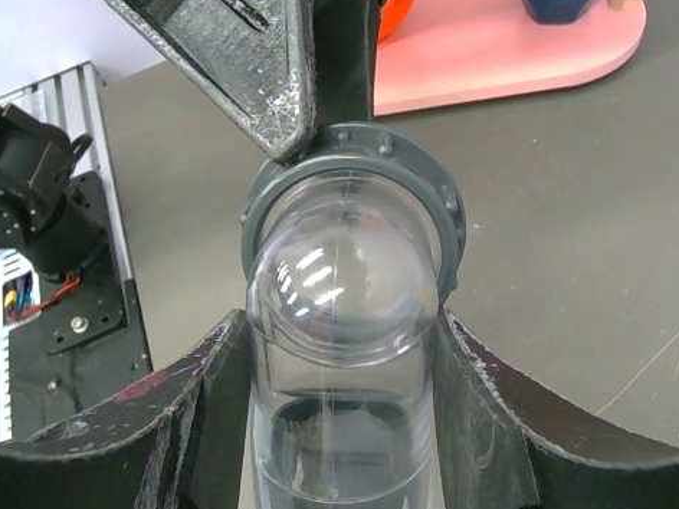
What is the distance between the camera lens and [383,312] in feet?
0.41

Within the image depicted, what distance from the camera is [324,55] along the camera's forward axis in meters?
0.20

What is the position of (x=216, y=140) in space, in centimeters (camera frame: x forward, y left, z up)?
(58.8, 12.7, 11.9)

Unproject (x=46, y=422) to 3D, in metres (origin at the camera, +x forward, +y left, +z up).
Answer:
(0.442, 0.225, -0.129)

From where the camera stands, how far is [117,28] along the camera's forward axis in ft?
2.29

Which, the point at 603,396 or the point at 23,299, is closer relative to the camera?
the point at 603,396

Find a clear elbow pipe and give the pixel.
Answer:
[340, 401]

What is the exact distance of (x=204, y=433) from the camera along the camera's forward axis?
0.292 feet

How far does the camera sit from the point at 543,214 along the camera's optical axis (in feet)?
1.49

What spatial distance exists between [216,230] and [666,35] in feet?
1.56

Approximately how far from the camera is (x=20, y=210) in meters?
0.42

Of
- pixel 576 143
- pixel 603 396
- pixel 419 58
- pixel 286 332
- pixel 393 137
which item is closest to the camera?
pixel 286 332

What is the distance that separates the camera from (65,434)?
75 mm

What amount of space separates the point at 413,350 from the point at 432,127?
431 mm

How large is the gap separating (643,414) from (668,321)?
0.237 feet

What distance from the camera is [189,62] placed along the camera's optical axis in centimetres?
15.3

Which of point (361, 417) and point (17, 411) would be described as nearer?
point (361, 417)

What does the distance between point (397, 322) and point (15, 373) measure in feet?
1.49
